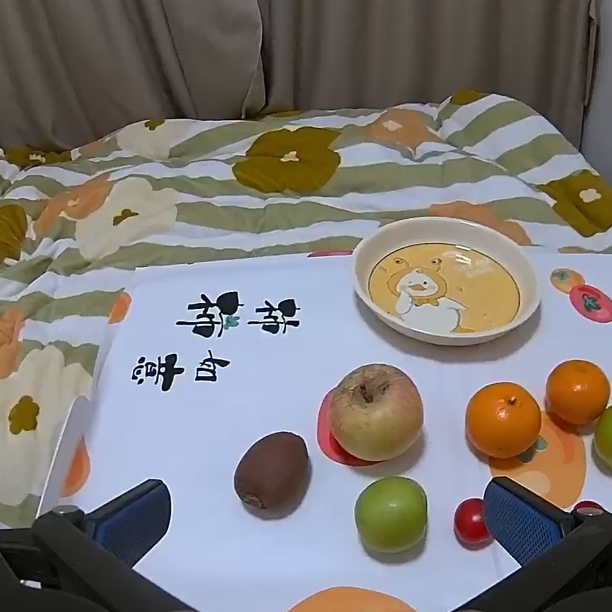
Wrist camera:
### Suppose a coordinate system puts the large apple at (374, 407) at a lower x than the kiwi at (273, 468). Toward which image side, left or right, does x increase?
Left

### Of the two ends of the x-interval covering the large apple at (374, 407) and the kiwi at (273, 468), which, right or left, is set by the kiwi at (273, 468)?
Left

